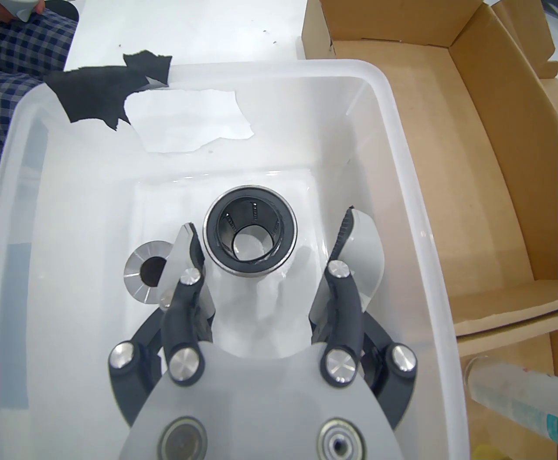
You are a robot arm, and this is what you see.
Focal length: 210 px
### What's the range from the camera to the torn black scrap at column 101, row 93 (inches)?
4.2 inches.

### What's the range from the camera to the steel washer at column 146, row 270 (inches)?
5.0 inches.

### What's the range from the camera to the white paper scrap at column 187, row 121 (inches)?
5.2 inches.

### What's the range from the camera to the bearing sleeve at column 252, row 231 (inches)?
7.2 inches.

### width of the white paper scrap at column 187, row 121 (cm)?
7.2 centimetres.

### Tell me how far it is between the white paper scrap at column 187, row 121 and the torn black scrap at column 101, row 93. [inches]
1.8 inches.

